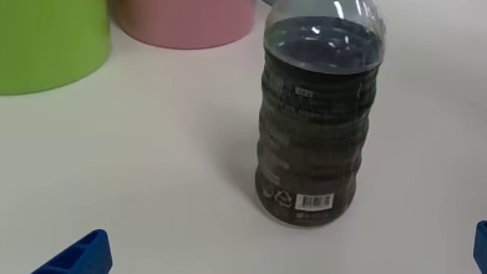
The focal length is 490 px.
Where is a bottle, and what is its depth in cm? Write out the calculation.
Position in the image: (320, 81)
Endpoints: (263, 71), (377, 77)
Size in pixels = sqrt((377 - 263)**2 + (77 - 71)**2) = 114 px
Actual size ~ 6.3 cm
Distance from the camera = focal length * actual size / size in pixels = 490 * 6.3 / 114 = 27.1 cm
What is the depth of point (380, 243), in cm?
31.3
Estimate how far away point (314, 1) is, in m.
0.253
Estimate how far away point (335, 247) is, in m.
0.307
